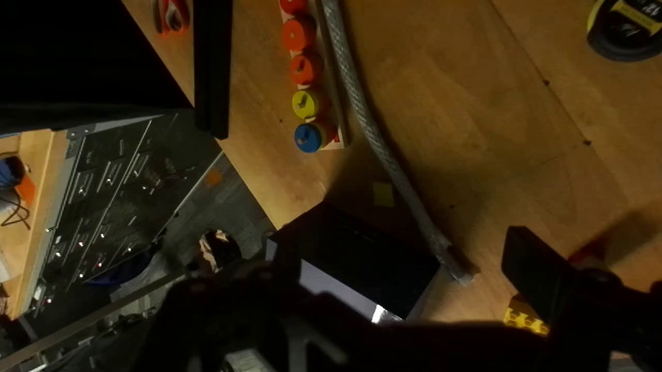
What is the distance between the surface at (635, 126) and the surface at (635, 26), measured point to point? -> Roughly 91 millimetres
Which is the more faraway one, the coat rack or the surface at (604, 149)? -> No coat rack in view
At which pixel can you see a round blue block, and how far away, in mm? -> (308, 138), 475 millimetres
Let me know the depth of the surface at (116, 256). -> Roughly 2343 millimetres
